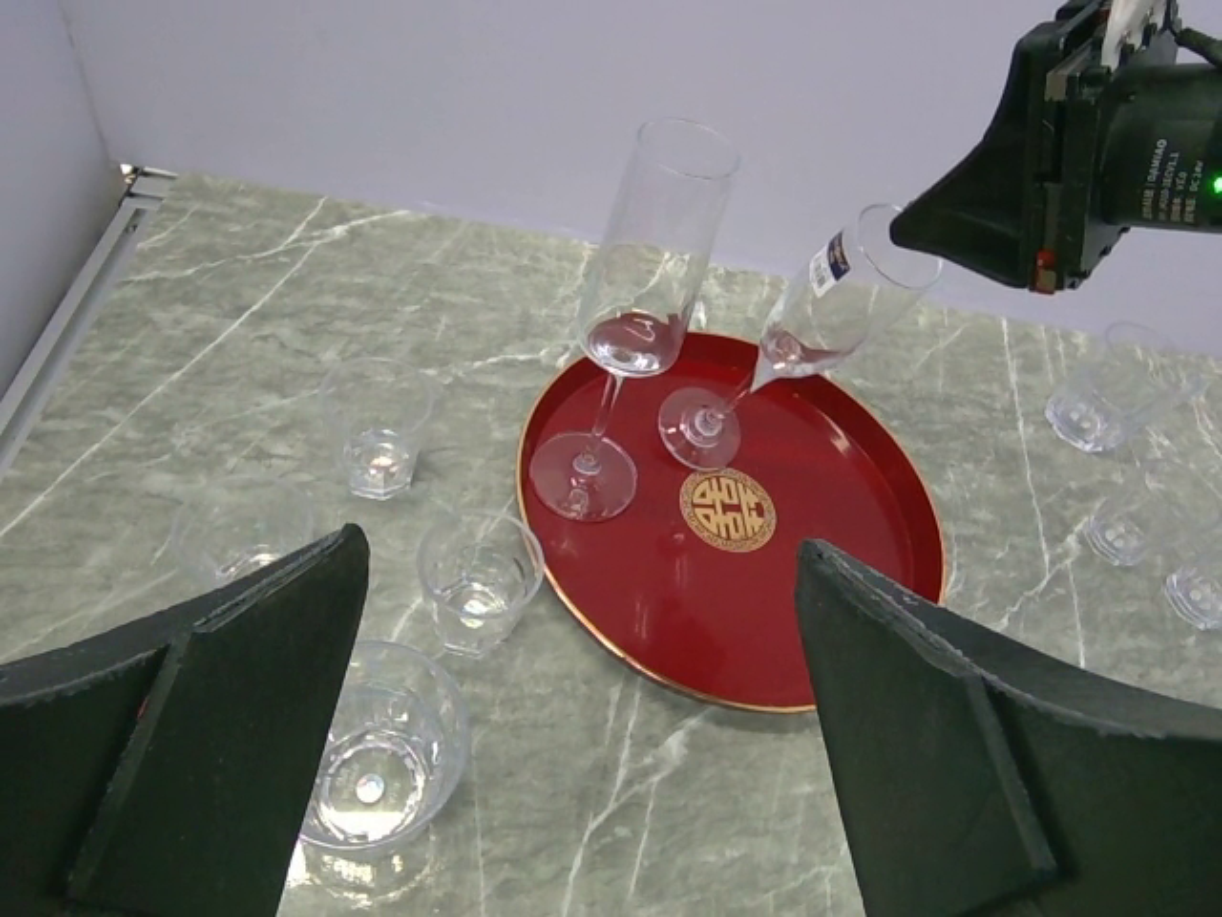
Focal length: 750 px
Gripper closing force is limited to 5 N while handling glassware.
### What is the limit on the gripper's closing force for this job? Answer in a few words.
5 N

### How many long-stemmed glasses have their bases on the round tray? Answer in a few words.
Two glasses

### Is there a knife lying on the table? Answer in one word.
No

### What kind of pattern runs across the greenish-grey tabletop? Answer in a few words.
White marble-like veins

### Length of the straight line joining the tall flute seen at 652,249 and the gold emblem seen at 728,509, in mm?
227

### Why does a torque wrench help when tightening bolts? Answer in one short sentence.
It lets you tighten a bolt to a set torque, so it is neither too loose nor too tight.

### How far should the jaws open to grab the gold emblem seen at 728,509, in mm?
70

